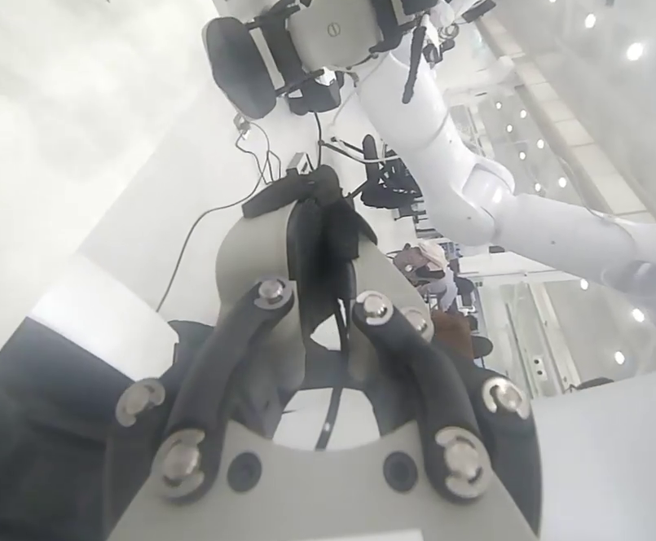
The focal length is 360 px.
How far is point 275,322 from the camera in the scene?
0.094 m

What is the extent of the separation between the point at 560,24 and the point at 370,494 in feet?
24.235

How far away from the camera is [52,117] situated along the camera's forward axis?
9.79 inches

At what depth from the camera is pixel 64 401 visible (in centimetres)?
60.0

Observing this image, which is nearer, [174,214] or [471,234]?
[471,234]

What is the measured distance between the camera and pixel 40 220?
0.243 m

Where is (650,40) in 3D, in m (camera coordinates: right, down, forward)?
(3.942, -2.816, 3.979)

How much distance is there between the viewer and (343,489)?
0.071 meters

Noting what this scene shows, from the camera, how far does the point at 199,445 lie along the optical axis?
72 mm

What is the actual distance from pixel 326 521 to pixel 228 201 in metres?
1.685

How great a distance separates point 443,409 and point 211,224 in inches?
61.38

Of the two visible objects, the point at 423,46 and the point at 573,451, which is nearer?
the point at 423,46

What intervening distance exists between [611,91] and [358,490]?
6650 mm

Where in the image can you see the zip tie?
(332,413)

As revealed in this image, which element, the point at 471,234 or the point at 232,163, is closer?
the point at 471,234

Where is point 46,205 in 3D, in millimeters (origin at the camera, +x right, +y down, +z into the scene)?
(-192, -47, 246)

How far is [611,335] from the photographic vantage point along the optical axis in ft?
14.399

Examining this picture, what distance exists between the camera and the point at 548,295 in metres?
4.760
